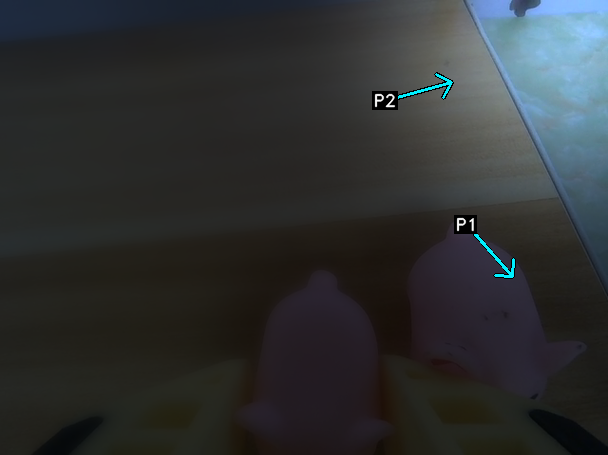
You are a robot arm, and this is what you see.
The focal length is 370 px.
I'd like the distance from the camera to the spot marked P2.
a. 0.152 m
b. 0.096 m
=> a
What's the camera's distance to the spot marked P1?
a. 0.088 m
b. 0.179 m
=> a
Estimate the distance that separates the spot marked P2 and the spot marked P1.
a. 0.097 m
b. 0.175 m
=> a
